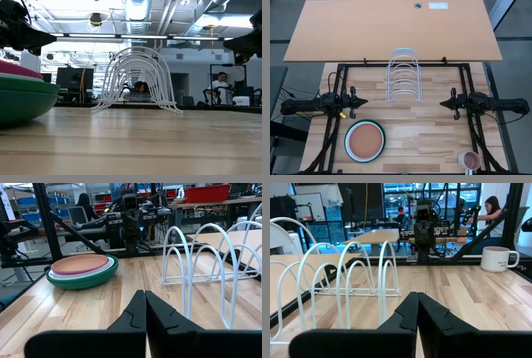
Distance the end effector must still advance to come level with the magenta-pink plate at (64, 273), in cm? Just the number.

35.3

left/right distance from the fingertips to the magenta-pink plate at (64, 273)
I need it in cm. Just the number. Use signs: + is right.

-22.0

